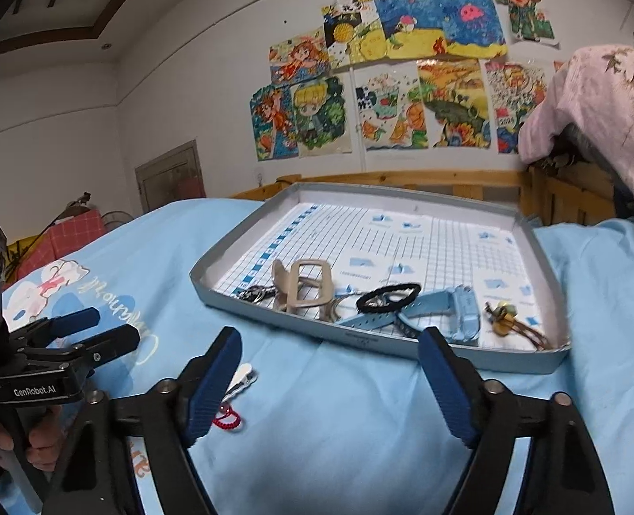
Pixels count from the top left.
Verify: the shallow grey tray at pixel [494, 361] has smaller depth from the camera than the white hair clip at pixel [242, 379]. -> yes
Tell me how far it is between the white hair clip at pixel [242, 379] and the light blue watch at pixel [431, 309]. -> 159 millimeters
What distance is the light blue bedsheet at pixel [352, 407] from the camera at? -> 154 millimeters
